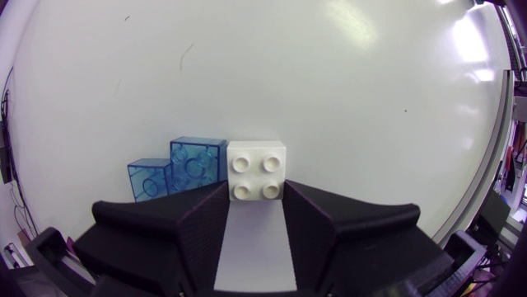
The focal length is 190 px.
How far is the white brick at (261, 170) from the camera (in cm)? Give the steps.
True size ≈ 3.2 cm
Endpoints: (227, 170), (285, 170)
Size in the image = 285 − 227 = 58 px
Depth = focal length × true size ÷ size in the image = 190 × 3.2 ÷ 58 = 10.5 cm
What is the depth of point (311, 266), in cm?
5.4
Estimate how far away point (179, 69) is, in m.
0.113
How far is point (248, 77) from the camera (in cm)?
11.2
